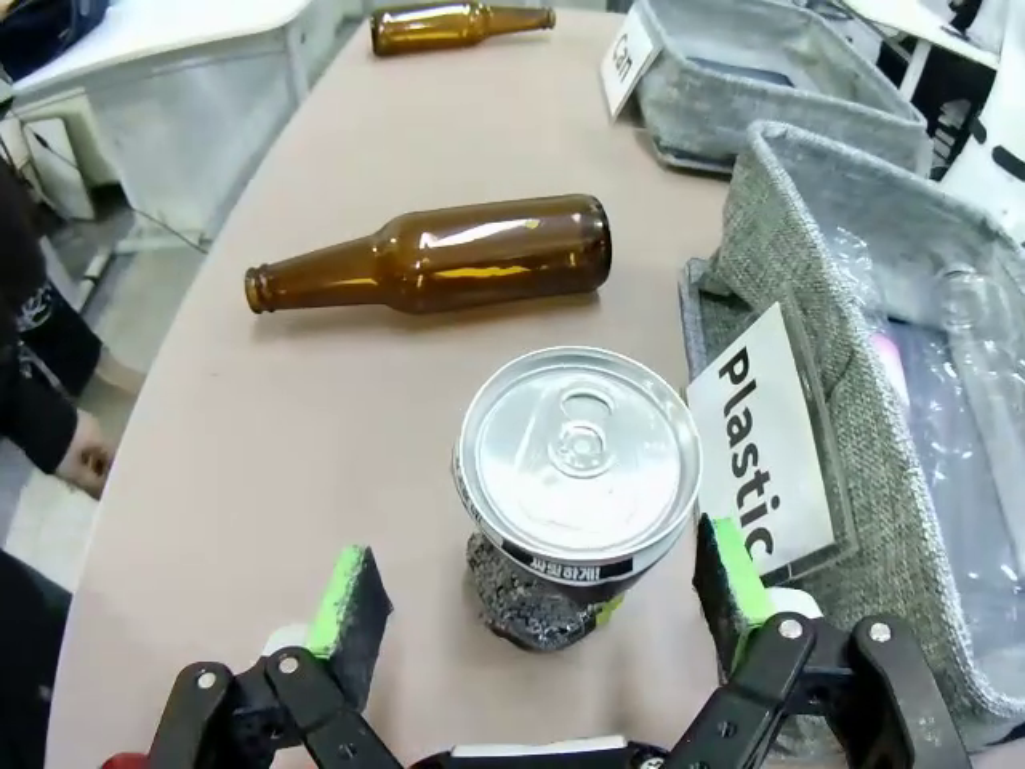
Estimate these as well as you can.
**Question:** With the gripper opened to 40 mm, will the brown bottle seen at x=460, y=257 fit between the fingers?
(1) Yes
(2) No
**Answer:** (2) No

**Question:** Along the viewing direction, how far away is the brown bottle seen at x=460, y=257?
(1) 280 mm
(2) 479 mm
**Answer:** (1) 280 mm

